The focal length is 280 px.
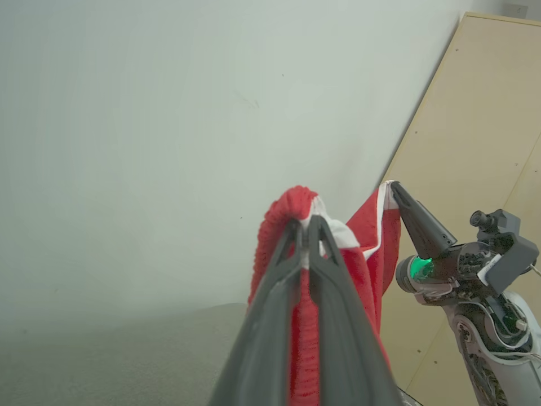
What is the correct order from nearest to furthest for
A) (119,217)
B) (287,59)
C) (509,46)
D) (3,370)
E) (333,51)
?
(3,370) < (119,217) < (287,59) < (333,51) < (509,46)

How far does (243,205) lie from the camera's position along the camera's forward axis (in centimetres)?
78.3

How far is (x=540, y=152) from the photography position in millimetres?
828

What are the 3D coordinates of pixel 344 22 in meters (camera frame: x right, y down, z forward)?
(0.207, -0.512, 0.737)

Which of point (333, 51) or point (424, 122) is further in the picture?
point (424, 122)

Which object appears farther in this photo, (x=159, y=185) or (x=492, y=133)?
(x=492, y=133)

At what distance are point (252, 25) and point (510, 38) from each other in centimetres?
103.6

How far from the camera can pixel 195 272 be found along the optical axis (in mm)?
757

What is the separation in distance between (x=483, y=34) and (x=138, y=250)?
1.411m

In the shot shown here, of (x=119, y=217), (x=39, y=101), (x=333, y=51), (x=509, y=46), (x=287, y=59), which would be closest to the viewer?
(x=39, y=101)

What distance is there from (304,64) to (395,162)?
60.8 cm

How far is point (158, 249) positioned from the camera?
648mm

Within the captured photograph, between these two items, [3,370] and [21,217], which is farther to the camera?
[21,217]

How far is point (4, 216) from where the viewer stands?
0.434 metres

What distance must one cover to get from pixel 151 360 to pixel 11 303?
0.833 feet

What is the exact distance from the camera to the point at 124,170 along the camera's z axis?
53.3 cm

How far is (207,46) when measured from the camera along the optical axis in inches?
21.37

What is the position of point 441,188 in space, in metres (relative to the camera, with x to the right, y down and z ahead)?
(0.662, -0.057, 0.997)

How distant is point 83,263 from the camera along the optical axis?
0.545m

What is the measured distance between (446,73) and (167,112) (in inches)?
43.26

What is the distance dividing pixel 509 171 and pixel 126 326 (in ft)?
4.148

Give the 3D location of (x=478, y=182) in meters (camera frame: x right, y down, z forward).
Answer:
(0.765, -0.075, 0.928)

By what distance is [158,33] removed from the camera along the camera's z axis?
47.8 centimetres
